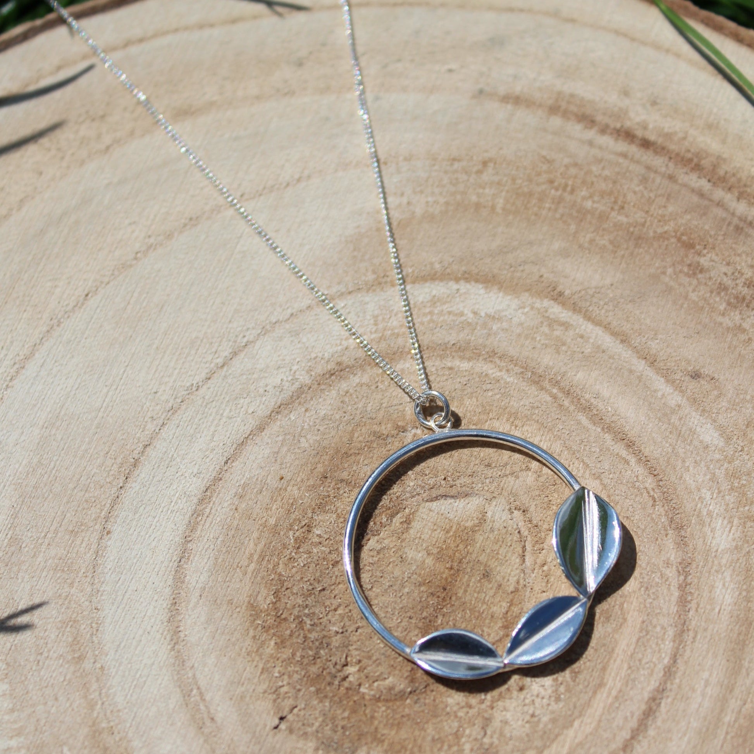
* **the pendant seen at (546, 617) est. width:** 0.038 metres.
* **the silver leaf seen at (586, 540) width (real):** 0.010 metres.
* **the silver leaf seen at (586, 540) len:** 0.016 metres.
